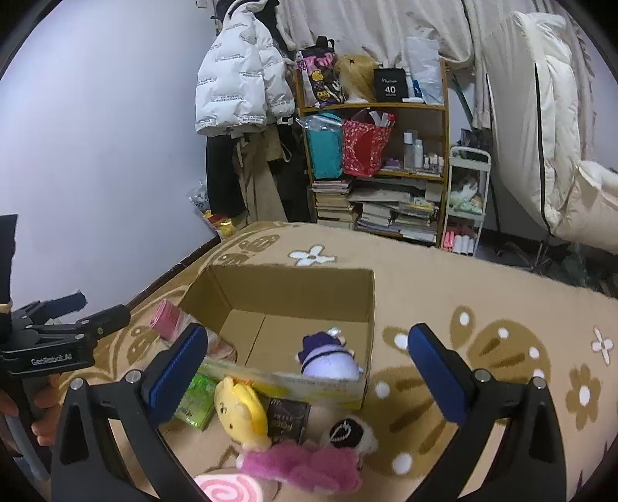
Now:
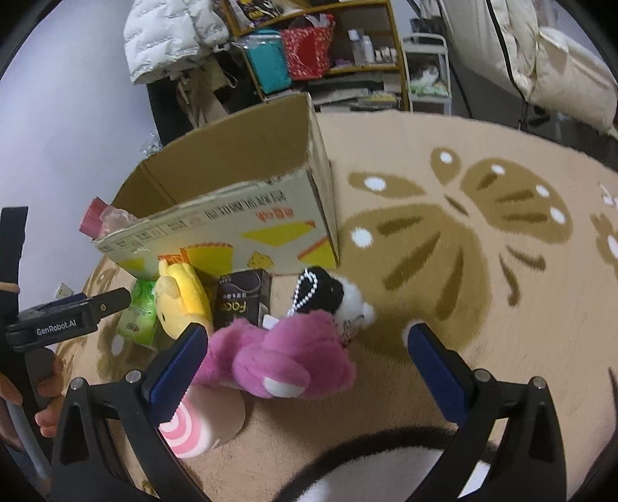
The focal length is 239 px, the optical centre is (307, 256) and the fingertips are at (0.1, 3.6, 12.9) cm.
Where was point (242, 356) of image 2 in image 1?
[300, 470]
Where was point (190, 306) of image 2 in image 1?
[258, 429]
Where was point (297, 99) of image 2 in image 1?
[364, 271]
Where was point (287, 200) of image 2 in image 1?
[347, 387]
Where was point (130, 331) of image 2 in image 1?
[183, 414]
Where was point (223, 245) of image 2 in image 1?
[284, 388]
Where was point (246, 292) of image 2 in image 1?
[293, 417]
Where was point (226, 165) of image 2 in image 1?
[287, 298]
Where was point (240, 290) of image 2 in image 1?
[289, 414]
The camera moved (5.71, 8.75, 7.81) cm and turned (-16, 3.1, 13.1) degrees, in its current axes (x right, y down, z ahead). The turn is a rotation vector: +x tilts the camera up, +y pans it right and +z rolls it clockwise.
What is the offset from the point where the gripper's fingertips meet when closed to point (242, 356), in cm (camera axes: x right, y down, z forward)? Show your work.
Match in image 1: (300, 470)
Lens distortion: too large to triangulate
Depth ~ 11.5 cm
Right of the camera ~ -3.4 cm
Down from the camera ~ 5.3 cm
From the fingertips = (right, down, depth) - fingertips = (-3.4, 5.3, 11.5) - (0.1, 3.6, 12.9) = (-3.5, 1.7, -1.4) cm
Is that point where the fingertips would close? maybe
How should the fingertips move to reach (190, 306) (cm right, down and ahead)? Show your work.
Match in image 1: (258, 429)
Lens distortion: too large to triangulate
Depth ~ 15.4 cm
Right of the camera ~ -8.4 cm
Down from the camera ~ 3.6 cm
From the fingertips = (right, down, depth) - fingertips = (-8.4, 3.6, 15.4) - (0.1, 3.6, 12.9) = (-8.5, 0.0, 2.5) cm
Is that point where the fingertips would close? no
